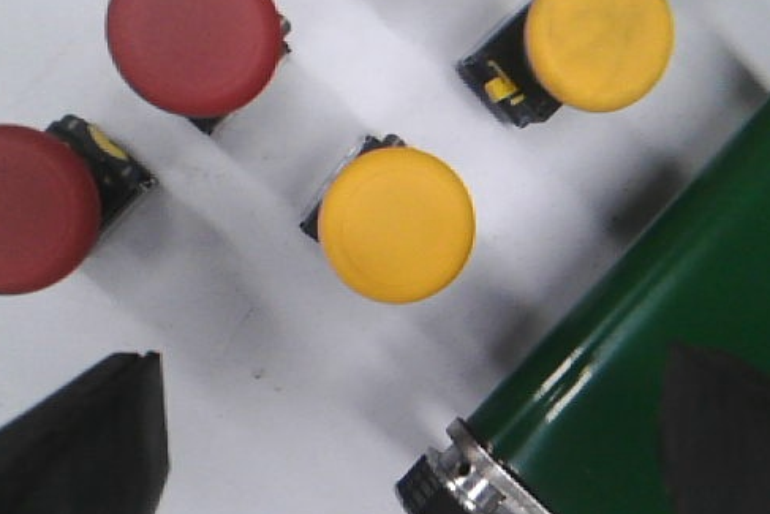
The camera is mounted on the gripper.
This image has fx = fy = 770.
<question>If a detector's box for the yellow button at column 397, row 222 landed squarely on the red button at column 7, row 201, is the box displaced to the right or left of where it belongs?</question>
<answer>left</answer>
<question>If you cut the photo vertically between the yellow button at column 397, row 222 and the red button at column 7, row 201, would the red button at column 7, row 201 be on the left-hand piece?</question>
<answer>yes</answer>
